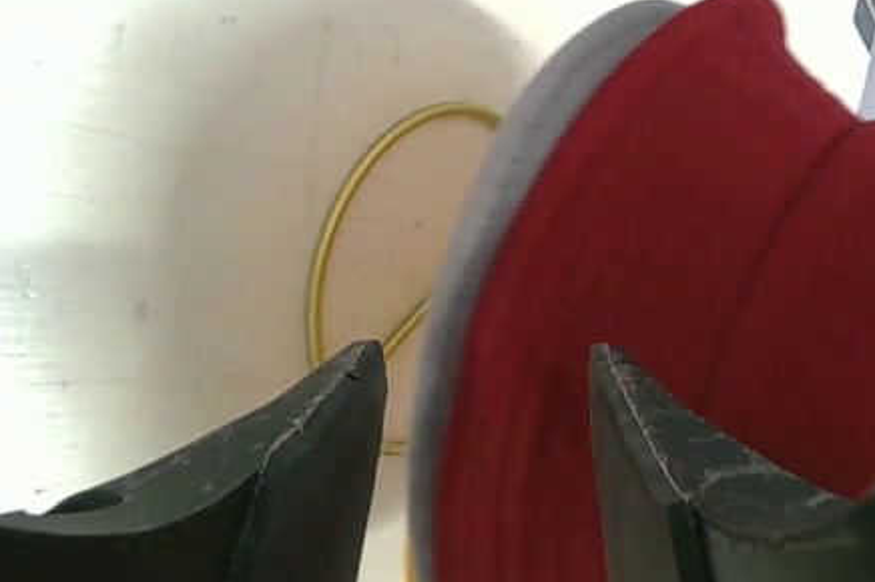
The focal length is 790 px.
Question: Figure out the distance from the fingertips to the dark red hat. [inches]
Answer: 3.1

